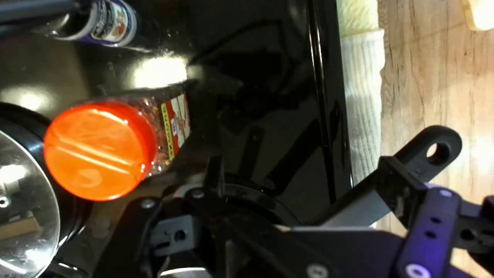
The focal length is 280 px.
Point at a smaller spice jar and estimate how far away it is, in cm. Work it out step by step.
Pixel: (115, 138)
Edges: (109, 97), (127, 193)
Size in pixels = sqrt((127 - 109)^2 + (193 - 97)^2) = 98 px
True size ≈ 5.6 cm
Distance = focal length * true size / size in pixels = 280 * 5.6 / 98 = 16.0 cm
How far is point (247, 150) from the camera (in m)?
0.320
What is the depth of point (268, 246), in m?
0.081
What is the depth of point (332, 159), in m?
0.320
